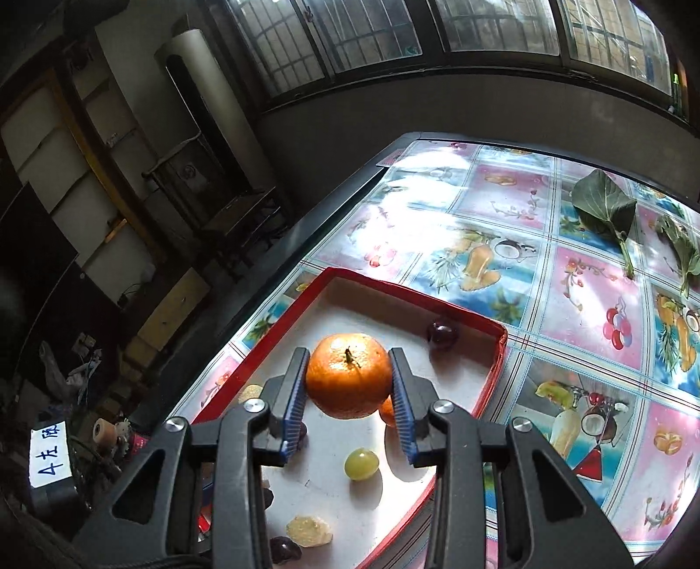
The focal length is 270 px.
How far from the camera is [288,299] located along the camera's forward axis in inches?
13.04

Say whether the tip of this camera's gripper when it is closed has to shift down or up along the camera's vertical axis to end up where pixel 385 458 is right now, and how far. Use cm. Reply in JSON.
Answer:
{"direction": "down", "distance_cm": 9.3}

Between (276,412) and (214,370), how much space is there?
0.869 ft

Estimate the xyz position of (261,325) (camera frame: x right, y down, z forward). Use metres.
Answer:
(-0.105, 0.046, 0.317)

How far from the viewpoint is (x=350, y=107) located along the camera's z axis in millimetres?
1185

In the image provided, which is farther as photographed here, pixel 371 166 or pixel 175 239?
pixel 175 239

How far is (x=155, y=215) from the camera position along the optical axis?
1.443 m

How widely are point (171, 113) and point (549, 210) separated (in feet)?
6.393

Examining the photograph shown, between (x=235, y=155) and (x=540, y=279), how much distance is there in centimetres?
179.6

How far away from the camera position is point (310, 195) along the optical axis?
72.58 inches

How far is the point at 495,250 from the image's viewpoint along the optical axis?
271 millimetres

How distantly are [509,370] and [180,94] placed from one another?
6.479 feet

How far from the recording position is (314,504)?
0.528 ft

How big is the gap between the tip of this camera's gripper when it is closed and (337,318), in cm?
15.2

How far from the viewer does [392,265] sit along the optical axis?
1.018 feet

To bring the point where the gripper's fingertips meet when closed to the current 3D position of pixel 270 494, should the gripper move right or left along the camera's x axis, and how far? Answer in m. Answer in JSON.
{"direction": "left", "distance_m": 0.057}

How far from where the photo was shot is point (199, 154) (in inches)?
51.21

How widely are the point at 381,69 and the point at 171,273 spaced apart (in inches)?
69.36

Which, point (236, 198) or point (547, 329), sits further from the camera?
point (236, 198)

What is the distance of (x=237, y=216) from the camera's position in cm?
128.6

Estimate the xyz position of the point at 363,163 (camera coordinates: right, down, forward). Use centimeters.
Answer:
(9.5, -71.0, 140.6)

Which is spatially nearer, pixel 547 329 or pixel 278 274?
pixel 547 329

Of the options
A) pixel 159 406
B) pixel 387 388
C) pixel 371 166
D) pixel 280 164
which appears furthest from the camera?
pixel 280 164

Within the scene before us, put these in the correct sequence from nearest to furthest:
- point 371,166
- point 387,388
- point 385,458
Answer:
point 387,388 < point 385,458 < point 371,166

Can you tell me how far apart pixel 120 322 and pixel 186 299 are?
24.18 inches

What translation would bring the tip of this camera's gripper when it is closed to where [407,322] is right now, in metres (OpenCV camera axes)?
(0.055, -0.004, 0.118)

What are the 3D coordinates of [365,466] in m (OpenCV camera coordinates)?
(0.013, 0.124, 0.159)
